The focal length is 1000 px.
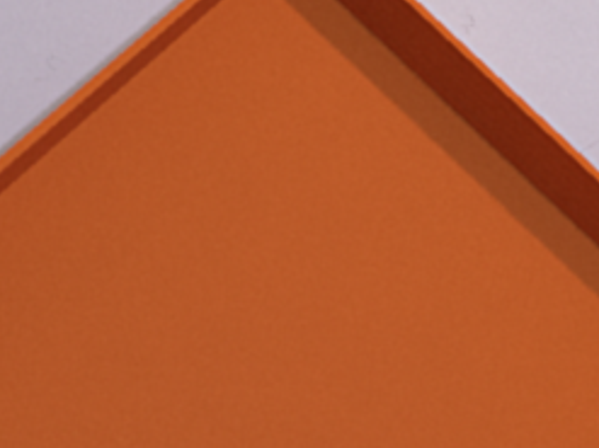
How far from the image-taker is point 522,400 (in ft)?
0.916

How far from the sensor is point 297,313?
0.262 meters

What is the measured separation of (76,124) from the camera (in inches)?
10.00

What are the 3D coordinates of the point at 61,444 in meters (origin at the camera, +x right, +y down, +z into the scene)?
(-0.055, 0.051, 0.227)

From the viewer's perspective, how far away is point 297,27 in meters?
0.294

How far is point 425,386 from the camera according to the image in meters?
0.269

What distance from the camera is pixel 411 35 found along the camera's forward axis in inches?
11.62

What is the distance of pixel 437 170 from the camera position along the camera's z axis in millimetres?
295

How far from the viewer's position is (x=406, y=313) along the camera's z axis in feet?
0.902
